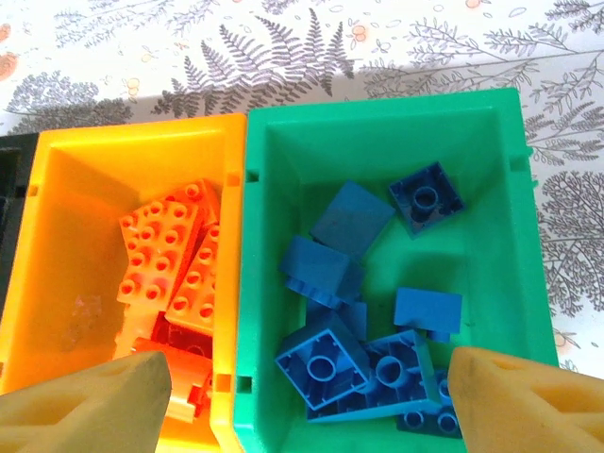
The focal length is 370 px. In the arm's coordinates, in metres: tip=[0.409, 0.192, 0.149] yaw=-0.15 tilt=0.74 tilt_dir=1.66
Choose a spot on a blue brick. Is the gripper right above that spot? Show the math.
Blue brick: pixel (322, 358)
Going straight down, the gripper lands at: (343, 350)
Offset right in the picture ~ -0.012 m
Offset up in the picture ~ -0.004 m
Picture right, in the arm's axes = (cos(yaw), sin(yaw)) = (cos(-0.15), sin(-0.15)) = (0.989, -0.149)
Picture up, in the arm's axes = (-sin(yaw), cos(yaw)) = (0.149, 0.989)
Move = offset right * picture right + offset up * picture up = -0.012 * (0.989, -0.149) + (-0.004) * (0.149, 0.989) = (-0.012, -0.002) m
Goal = tip + move = (0.409, 0.192) + (-0.012, -0.002) = (0.397, 0.190) m
Distance to move = sqrt((-0.012)**2 + (-0.002)**2) = 0.012 m
Lined up (within 0.02 m)? 0.012 < 0.02, so yes
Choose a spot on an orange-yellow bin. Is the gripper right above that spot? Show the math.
Orange-yellow bin: pixel (95, 174)
Going straight down, the gripper lands at: (343, 350)
Offset right in the picture ~ -0.147 m
Offset up in the picture ~ 0.103 m
Picture right, in the arm's axes = (cos(yaw), sin(yaw)) = (cos(-0.15), sin(-0.15)) = (0.989, -0.149)
Picture up, in the arm's axes = (-sin(yaw), cos(yaw)) = (0.149, 0.989)
Move = offset right * picture right + offset up * picture up = -0.147 * (0.989, -0.149) + 0.103 * (0.149, 0.989) = (-0.130, 0.124) m
Goal = tip + move = (0.409, 0.192) + (-0.130, 0.124) = (0.279, 0.316) m
Distance to move = sqrt((-0.130)**2 + 0.124**2) = 0.180 m
Lined up (within 0.02 m)? 0.180 >= 0.02, so no
